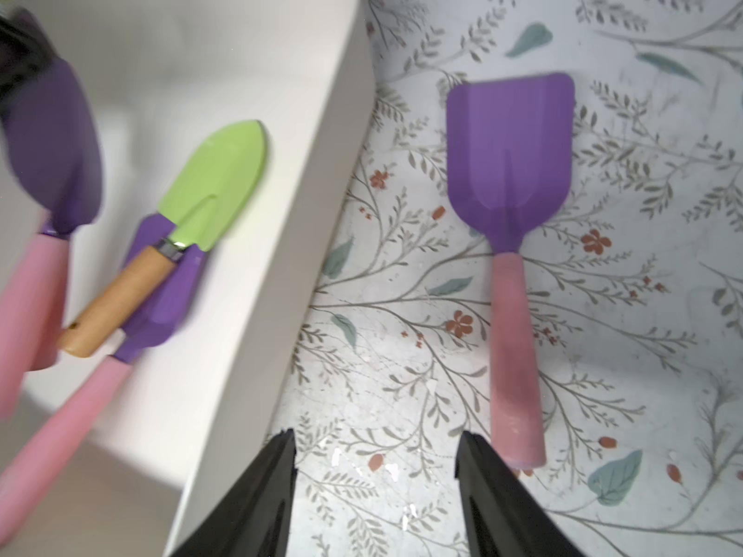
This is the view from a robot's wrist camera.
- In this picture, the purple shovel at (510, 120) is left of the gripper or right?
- I'm going with right.
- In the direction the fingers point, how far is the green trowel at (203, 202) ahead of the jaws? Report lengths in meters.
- Roughly 0.168 m ahead of the tips.
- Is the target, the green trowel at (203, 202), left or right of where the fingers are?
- Left for the green trowel at (203, 202).
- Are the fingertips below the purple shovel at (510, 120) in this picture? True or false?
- True.
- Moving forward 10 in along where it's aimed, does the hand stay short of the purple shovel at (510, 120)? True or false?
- False.
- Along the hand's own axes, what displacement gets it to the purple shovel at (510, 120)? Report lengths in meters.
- Shift 0.077 m right, 0.081 m up and 0.146 m forward.
